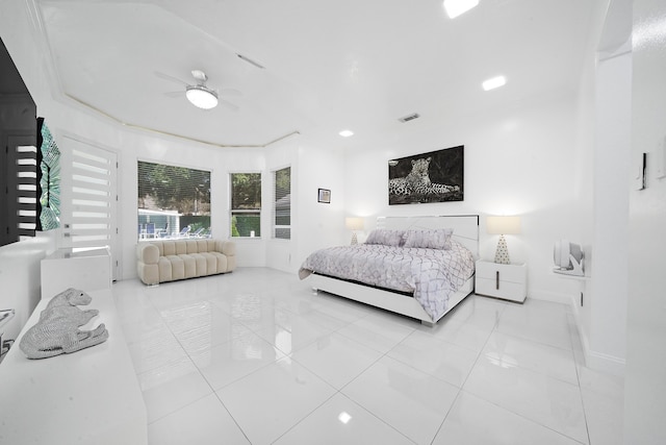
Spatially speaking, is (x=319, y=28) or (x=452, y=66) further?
(x=452, y=66)

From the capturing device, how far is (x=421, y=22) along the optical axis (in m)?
2.03

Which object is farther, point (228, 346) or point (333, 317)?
point (333, 317)

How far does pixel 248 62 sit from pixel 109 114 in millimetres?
3038

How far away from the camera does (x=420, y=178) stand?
4.43 metres

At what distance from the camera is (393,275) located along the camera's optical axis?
8.52 ft

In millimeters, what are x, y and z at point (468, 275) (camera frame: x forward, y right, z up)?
(3283, 1885, -737)

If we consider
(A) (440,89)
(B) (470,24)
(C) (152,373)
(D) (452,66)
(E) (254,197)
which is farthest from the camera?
(E) (254,197)

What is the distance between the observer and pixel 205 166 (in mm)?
5340

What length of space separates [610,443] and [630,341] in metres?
0.82

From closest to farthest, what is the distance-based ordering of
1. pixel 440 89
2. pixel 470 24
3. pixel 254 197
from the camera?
pixel 470 24
pixel 440 89
pixel 254 197

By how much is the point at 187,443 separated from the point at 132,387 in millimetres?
465

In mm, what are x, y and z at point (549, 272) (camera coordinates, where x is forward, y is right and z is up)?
(3221, 2954, -680)

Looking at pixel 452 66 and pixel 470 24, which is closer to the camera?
pixel 470 24

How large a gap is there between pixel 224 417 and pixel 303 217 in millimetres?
3824

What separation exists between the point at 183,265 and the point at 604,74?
5.58m

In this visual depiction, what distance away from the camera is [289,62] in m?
2.55

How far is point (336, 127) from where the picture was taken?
4391 mm

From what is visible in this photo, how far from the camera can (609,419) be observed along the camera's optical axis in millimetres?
1288

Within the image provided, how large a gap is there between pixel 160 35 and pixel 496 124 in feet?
14.4

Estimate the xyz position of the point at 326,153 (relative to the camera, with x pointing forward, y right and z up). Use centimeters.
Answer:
(539, -15, 157)

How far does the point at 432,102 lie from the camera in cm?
342

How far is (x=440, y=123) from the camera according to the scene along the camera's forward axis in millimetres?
4117
